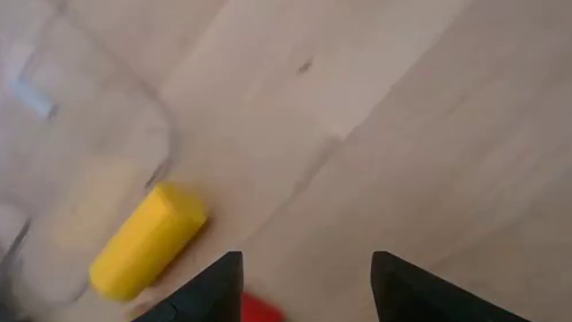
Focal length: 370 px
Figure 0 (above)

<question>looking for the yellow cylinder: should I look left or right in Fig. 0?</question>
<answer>left</answer>
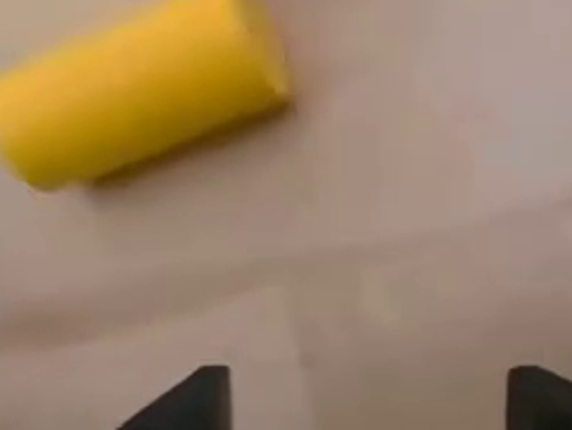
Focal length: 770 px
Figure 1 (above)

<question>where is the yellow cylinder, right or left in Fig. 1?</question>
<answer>left</answer>
